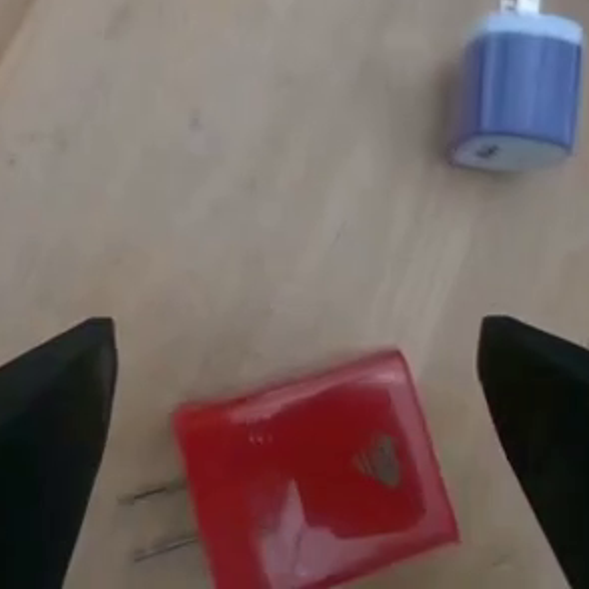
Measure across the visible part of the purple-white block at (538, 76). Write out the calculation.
Real span ≈ 3.0 cm
Edge pixels: (461, 65), (582, 83)
Apparent span = √((582 - 461)² + (83 - 65)²) = 122 px
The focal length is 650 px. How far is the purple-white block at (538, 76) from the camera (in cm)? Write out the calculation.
Depth = focal length × real span / apparent span = 650 × 3.0 / 122 = 16.0 cm
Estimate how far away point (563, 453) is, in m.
0.083
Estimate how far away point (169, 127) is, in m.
0.175
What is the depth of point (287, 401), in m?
0.143
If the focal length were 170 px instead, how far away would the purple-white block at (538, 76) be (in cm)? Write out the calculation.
Depth = focal length × real span / apparent span = 170 × 3.0 / 122 = 4.2 cm
